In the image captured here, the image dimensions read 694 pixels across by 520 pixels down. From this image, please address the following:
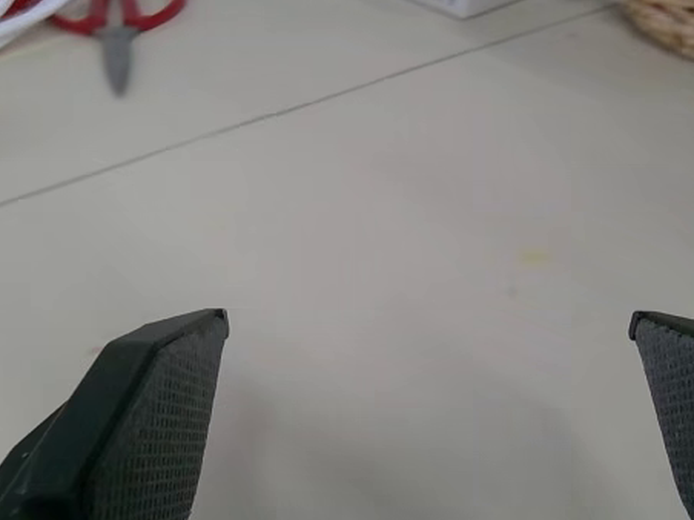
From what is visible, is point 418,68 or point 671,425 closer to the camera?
point 671,425

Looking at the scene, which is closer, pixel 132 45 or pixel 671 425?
pixel 671 425

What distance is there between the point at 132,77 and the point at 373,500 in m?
0.241

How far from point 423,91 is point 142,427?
9.80 inches

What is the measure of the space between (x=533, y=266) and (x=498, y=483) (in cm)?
8.1

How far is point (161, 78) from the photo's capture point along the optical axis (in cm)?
29.4

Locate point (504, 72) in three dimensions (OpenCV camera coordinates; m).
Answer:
(0.081, -0.096, 0.311)

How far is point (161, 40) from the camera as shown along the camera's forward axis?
32.9 centimetres

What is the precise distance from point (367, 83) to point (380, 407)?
0.623 feet

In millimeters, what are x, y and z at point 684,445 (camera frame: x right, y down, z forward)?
(49, 27, 85)

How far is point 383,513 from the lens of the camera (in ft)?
0.426

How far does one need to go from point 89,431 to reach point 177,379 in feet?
0.059

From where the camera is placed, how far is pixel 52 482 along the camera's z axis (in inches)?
2.30

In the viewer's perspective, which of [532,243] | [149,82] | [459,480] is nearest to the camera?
[459,480]

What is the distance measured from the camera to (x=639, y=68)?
31.9 centimetres

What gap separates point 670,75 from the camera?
12.34 inches

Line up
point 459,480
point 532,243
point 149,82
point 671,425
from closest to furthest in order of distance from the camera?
point 671,425, point 459,480, point 532,243, point 149,82

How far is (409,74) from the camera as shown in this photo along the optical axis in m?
0.305

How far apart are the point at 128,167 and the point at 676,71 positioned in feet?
0.913

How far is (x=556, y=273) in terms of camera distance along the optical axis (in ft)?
0.622

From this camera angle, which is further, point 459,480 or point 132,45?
point 132,45

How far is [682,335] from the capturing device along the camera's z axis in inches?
3.34

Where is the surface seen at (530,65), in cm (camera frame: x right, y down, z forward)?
(9.6, -10.2, 31.8)
